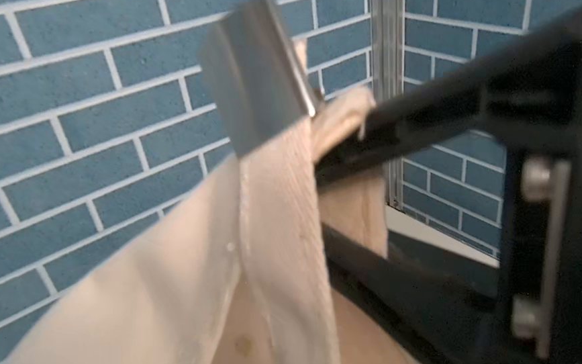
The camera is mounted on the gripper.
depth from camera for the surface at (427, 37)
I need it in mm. approx. 602 millimetres
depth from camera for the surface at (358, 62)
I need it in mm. approx. 654 millimetres
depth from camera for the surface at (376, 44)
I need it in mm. approx. 652 millimetres
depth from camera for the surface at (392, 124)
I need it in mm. approx. 95 millimetres
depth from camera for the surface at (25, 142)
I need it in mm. approx. 434 millimetres
